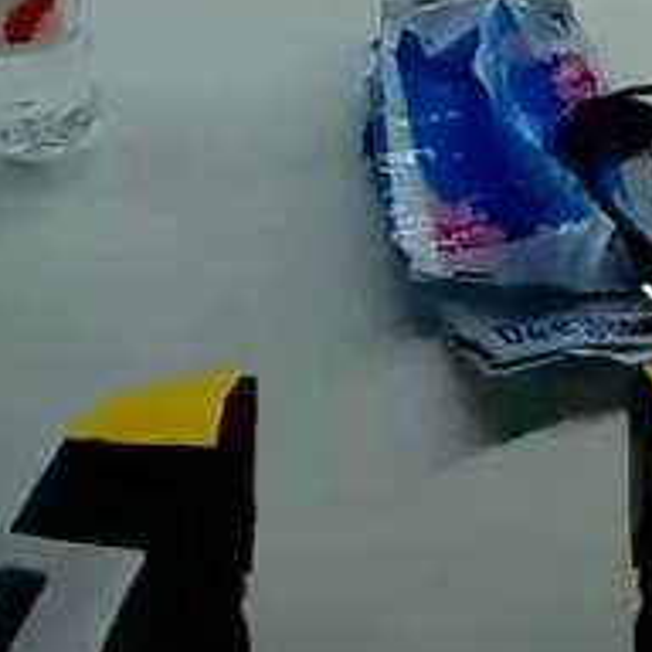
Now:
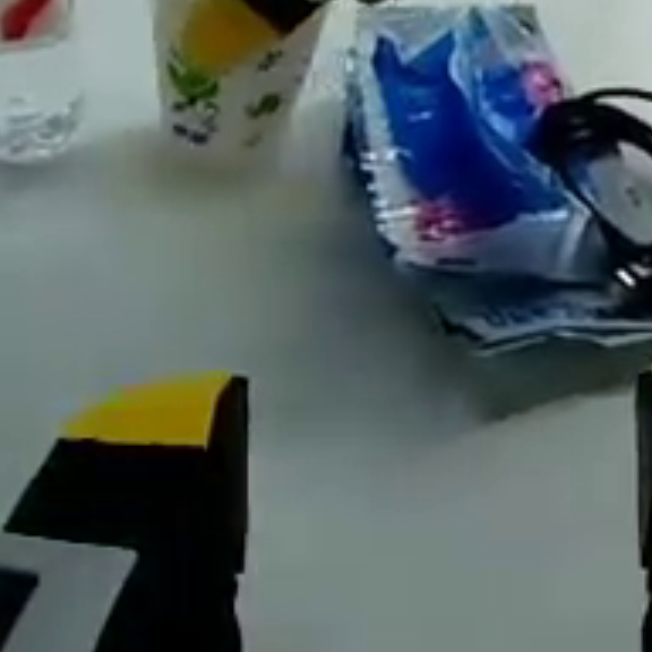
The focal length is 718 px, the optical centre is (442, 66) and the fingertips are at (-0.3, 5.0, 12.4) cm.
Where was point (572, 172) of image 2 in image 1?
[601, 175]
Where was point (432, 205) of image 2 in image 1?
[451, 211]
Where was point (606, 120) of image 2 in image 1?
[639, 118]
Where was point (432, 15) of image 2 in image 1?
[459, 7]
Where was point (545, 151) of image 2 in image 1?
[571, 154]
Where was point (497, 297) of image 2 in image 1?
[515, 309]
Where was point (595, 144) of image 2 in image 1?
[628, 142]
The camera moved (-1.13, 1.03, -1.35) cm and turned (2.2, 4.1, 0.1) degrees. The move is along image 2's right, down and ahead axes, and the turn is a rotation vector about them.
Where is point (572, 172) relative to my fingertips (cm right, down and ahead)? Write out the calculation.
In image 1: (601, 175)
Lens distortion: small
Corrected for the turn = (601, 175) rotated by (-2.2, -4.1, -0.1) degrees = (549, 202)
Disparity in y = 202 - 172 = 30 px
Pixels from centre = 202 - 66 = 136 px
Depth = (focal length · move down - pixels from centre · move ahead) / disparity = (718 · 1.03 - 136 · (-1.35)) / 30 = (739.54 - (-183.6)) / 30 = 923.14 / 30 = 30.8 cm
Right of the camera ≈ 5.7 cm
Down from the camera ≈ 4.7 cm
Offset = (right, down, depth) - fingertips = (5.7, 4.7, 30.8) - (-0.3, 5.0, 12.4) = (6.0, -0.3, 18.4) cm
If I closed now, would that point be between the fingertips? no
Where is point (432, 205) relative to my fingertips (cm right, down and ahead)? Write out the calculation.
In image 1: (451, 211)
Lens distortion: small
Corrected for the turn = (451, 211) rotated by (-2.2, -4.1, -0.1) degrees = (400, 240)
Disparity in y = 240 - 205 = 35 px
Pixels from centre = 240 - 66 = 174 px
Depth = (focal length · move down - pixels from centre · move ahead) / disparity = (718 · 1.03 - 174 · (-1.35)) / 35 = (739.54 - (-234.9)) / 35 = 974.44 / 35 = 27.8 cm
Right of the camera = (x - centre x) · depth / focal length = (432 - 442) · 27.8 / 718 = -0.4 cm
Down from the camera = (y - centre y) · depth / focal length = (205 - 66) · 27.8 / 718 = 5.4 cm
Offset = (right, down, depth) - fingertips = (-0.4, 5.4, 27.8) - (-0.3, 5.0, 12.4) = (-0.1, 0.4, 15.4) cm
If I closed now, would that point be between the fingertips? no
